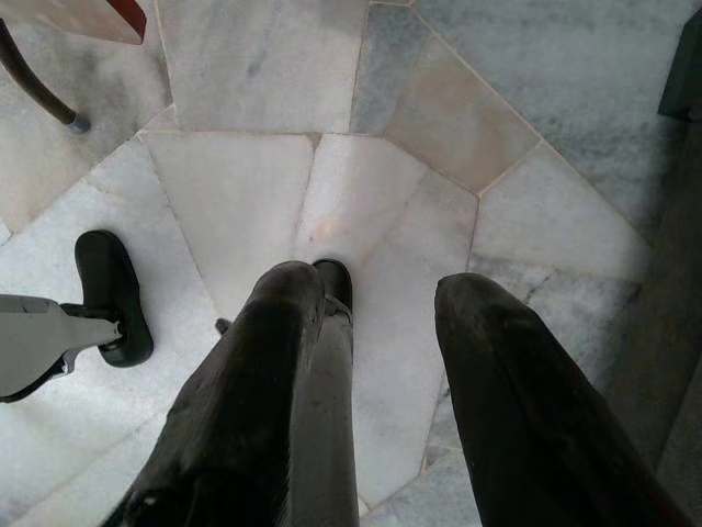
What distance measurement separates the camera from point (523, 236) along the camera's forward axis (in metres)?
0.63

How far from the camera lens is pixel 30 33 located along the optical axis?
599 millimetres

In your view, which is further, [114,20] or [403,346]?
[403,346]

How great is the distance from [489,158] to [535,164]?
6.7cm

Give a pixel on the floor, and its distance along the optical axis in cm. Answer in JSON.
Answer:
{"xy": [378, 331], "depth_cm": 64.7}

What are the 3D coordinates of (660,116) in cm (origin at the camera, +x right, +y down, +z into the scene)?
(44.3, -20.1, 61.3)

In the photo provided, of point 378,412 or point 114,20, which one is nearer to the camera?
point 114,20

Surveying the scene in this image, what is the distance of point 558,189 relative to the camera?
625 mm

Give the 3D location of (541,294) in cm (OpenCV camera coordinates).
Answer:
(28.4, 5.2, 64.3)

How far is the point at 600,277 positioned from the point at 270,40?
0.58m

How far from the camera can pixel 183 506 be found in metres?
0.07

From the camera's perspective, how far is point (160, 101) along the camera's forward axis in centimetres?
60.6

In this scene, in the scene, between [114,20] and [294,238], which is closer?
[114,20]

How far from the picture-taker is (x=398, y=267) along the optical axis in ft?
2.09

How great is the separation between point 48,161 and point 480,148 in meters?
0.61

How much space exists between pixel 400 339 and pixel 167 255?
0.36m

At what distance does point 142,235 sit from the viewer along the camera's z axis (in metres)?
0.64

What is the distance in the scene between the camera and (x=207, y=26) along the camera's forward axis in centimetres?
59.3
